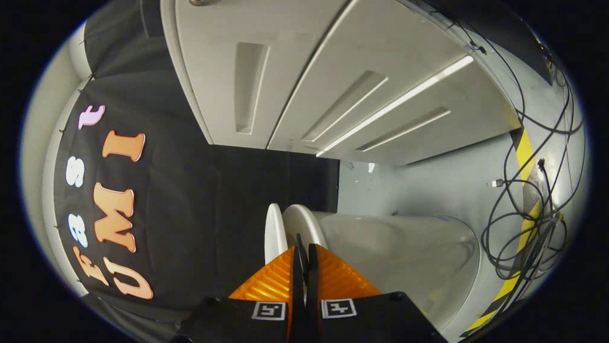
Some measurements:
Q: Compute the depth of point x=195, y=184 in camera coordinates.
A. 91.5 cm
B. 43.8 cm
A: A.
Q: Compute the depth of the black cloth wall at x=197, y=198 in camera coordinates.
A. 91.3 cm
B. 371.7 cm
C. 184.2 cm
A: A.
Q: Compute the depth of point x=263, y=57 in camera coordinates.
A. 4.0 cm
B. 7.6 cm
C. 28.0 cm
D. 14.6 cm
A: D.
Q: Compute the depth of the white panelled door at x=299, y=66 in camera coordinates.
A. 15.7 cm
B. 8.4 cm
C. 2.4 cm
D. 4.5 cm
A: A.
